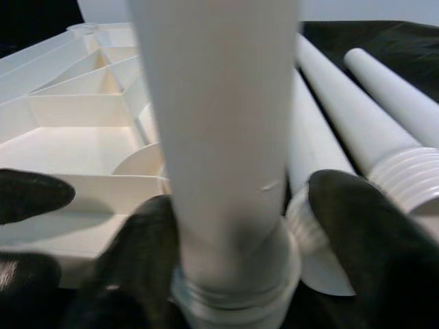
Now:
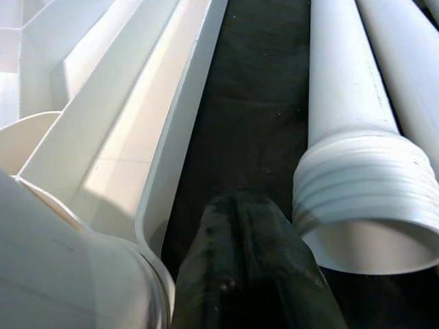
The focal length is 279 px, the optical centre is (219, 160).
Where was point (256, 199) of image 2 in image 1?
on the gripper
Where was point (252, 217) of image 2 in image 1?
moved
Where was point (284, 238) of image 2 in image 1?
on the gripper
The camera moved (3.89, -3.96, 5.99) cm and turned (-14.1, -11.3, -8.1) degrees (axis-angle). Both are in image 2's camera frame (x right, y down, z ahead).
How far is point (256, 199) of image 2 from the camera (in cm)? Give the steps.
In image 1: it moves with the camera, so can't triangulate
Depth ≈ 6.8 cm
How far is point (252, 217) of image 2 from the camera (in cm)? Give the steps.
In image 1: it moved, so can't triangulate
Depth ≈ 6.4 cm
